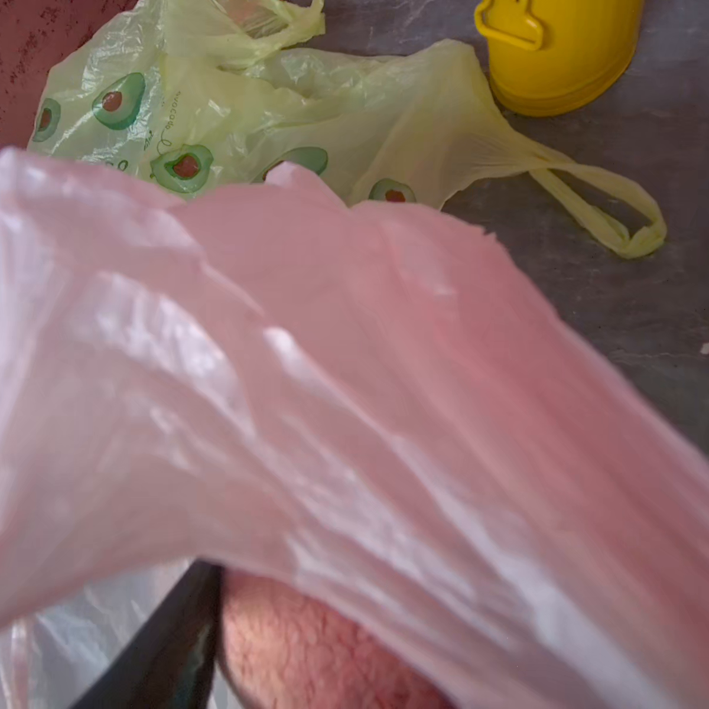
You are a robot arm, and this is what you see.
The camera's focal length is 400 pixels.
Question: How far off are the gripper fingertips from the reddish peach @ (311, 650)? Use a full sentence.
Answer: From the fingertips, the distance to the reddish peach @ (311, 650) comes to 2.2 centimeters.

